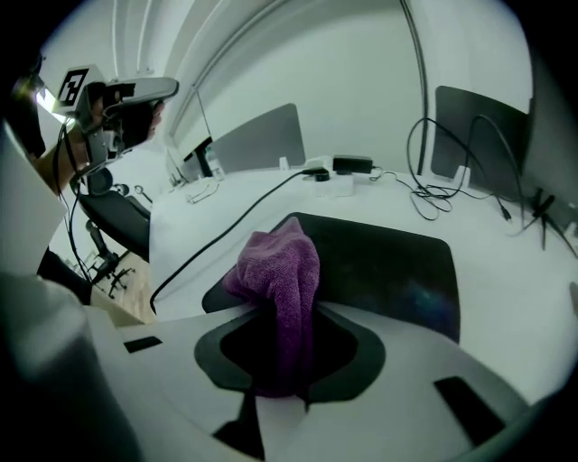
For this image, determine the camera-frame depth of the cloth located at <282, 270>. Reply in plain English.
Depth: 10.2cm.

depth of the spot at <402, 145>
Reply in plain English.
The camera is 43.4cm from the spot at <402, 145>.

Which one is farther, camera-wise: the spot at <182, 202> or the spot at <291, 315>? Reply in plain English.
The spot at <182, 202>, by depth.

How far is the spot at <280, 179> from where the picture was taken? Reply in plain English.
That's 47.2cm.

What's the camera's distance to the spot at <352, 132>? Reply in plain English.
About 52.9cm from the camera.

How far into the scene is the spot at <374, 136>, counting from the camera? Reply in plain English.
It's 48.5cm away.

